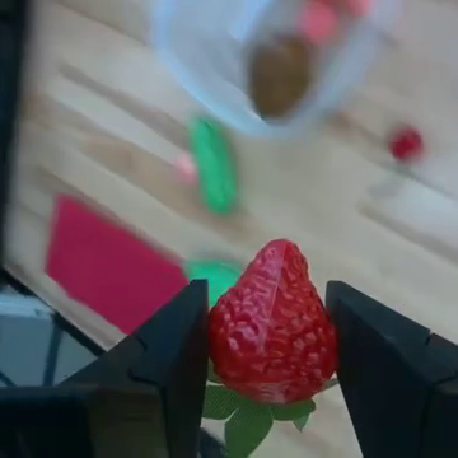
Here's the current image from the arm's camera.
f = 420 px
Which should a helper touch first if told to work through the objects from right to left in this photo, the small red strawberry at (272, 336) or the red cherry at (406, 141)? the red cherry
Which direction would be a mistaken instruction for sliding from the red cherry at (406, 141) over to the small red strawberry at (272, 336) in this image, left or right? right
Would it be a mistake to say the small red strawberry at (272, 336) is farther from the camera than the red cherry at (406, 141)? yes
